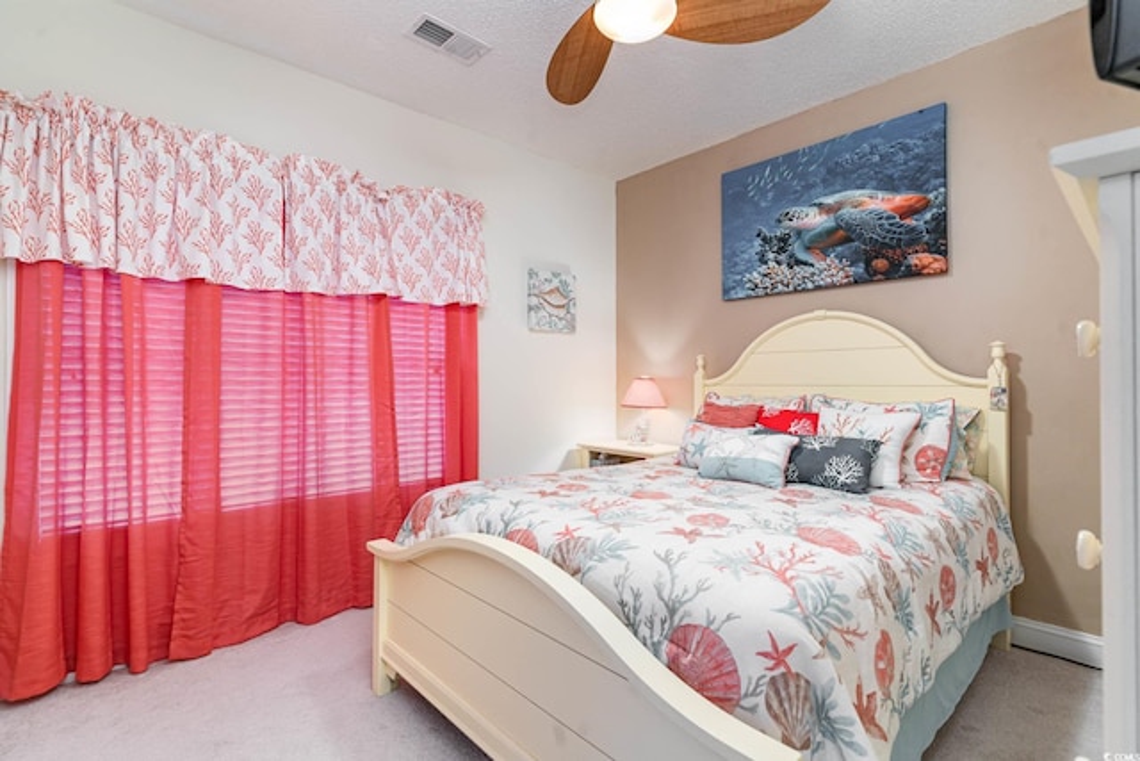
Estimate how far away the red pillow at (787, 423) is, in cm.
254.1
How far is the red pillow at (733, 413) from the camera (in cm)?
278.1
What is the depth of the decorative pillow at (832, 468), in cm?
210.0
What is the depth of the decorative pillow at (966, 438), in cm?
233.0
